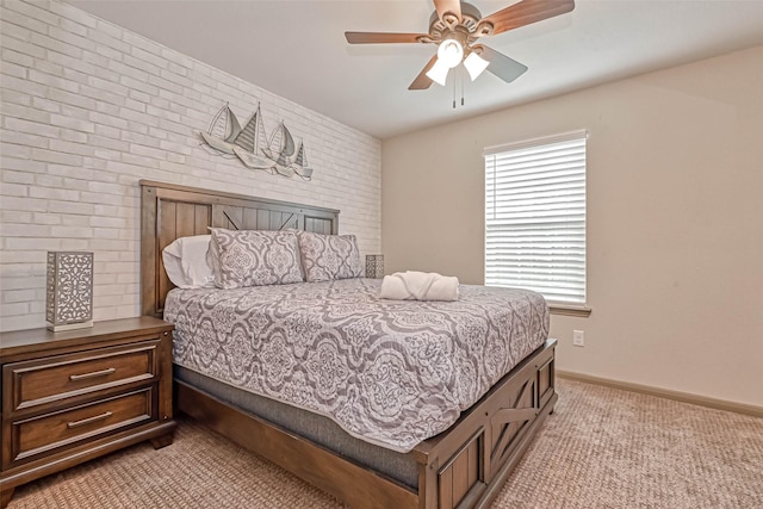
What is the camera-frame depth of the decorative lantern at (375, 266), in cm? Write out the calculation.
Edges: (374, 254), (374, 278)
Physical size across the view: about 24.9 cm
Apparent size = 278 - 254 = 24 px
Focal length: about 360 px
Depth = focal length * physical size / apparent size = 360 * 24.9 / 24 = 373.5 cm
